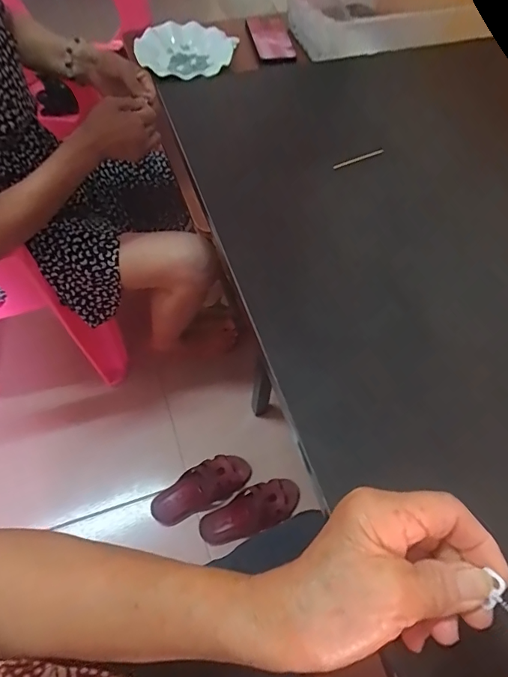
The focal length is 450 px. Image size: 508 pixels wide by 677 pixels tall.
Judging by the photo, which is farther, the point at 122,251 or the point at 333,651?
the point at 122,251

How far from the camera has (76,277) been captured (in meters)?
0.800

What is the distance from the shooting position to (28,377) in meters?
1.150

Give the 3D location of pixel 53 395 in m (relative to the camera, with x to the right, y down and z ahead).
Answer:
(-0.495, 0.140, 1.120)

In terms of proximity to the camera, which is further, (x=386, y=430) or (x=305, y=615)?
(x=386, y=430)

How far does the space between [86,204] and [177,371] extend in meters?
0.438

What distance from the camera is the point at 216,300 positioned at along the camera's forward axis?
1240mm

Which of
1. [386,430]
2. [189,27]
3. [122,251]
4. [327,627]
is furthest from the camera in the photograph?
[189,27]

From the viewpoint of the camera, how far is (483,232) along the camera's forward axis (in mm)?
493

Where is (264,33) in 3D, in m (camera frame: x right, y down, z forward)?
(0.022, -0.677, 1.004)

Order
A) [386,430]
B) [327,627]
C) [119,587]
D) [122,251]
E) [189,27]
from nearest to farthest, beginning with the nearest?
[327,627] < [119,587] < [386,430] < [122,251] < [189,27]

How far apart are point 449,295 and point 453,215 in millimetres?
88

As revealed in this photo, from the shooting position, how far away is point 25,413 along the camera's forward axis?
1137 millimetres

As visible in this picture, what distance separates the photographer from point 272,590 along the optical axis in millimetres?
214

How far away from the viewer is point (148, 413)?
1119mm

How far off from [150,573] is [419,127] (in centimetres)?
46.8

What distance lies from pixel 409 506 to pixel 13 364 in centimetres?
112.4

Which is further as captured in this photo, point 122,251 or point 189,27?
point 189,27

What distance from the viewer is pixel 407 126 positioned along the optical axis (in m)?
0.463

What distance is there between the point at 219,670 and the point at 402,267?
0.404 metres

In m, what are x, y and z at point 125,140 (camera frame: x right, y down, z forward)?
(-0.205, -0.316, 0.722)

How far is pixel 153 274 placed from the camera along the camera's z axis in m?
0.809

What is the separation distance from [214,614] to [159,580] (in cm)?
4.0
